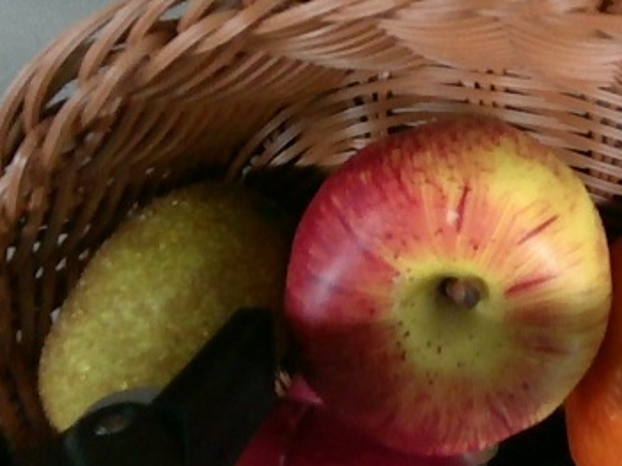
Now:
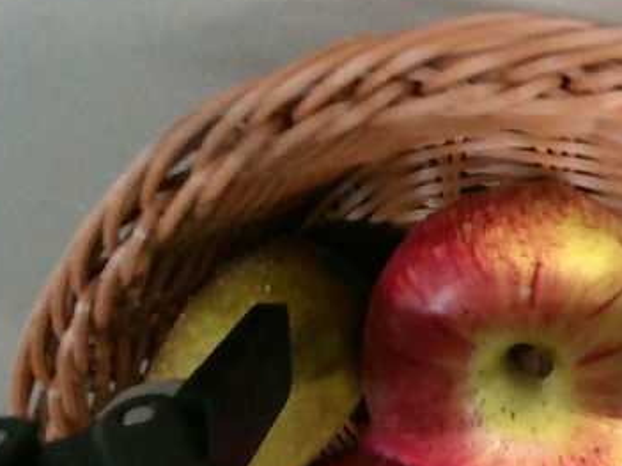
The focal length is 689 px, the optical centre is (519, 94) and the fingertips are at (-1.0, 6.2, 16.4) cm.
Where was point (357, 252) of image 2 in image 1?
[286, 195]
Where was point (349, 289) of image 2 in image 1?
[279, 229]
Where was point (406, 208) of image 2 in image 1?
[334, 150]
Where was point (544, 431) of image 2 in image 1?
[471, 365]
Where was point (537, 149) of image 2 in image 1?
[464, 84]
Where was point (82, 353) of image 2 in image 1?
out of view
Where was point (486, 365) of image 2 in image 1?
[411, 295]
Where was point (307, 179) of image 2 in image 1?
[218, 114]
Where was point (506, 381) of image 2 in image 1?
[432, 313]
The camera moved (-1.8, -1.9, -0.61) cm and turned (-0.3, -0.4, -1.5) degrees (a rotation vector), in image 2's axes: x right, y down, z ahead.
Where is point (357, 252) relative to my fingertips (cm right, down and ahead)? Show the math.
In image 1: (286, 195)
Lens distortion: small
With the camera's turn undone = (286, 195) rotated by (0.3, 0.4, 1.5) degrees = (289, 185)
Disparity in x = 289 - 357 = -68 px
Pixels from centre = 289 - 519 = -230 px
Depth = (focal length × move right - pixels from centre × move ahead) / disparity = (689 × (-1.8) - (-230) × (-0.61)) / (-68) = (-1240.2 - 140.3) / (-68) = -1380.5 / (-68) = 20.3 cm
Right of the camera = (x - centre x) × depth / focal length = (357 - 519) × 20.3 / 689 = -4.8 cm
Down from the camera = (y - centre y) × depth / focal length = (252 - 94) × 20.3 / 689 = 4.7 cm
From the fingertips = (right, down, depth) - fingertips = (-4.8, 4.7, 20.3) - (-1.0, 6.2, 16.4) = (-3.8, -1.5, 3.9) cm
Between the fingers? no
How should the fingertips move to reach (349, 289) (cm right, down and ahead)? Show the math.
In image 1: (279, 229)
Lens distortion: small
With the camera's turn undone = (279, 229) rotated by (0.3, 0.4, 1.5) degrees = (281, 219)
Disparity in y = 219 - 289 = -70 px
Pixels from centre = 219 - 94 = 125 px
Depth = (focal length × move down - pixels from centre × move ahead) / disparity = (689 × (-1.9) - 125 × (-0.61)) / (-70) = (-1309.1 - (-76.25)) / (-70) = -1232.85 / (-70) = 17.6 cm
Right of the camera = (x - centre x) × depth / focal length = (349 - 519) × 17.6 / 689 = -4.3 cm
Down from the camera = (y - centre y) × depth / focal length = (289 - 94) × 17.6 / 689 = 5.0 cm
From the fingertips = (right, down, depth) - fingertips = (-4.3, 5.0, 17.6) - (-1.0, 6.2, 16.4) = (-3.3, -1.2, 1.2) cm
Between the fingers? maybe
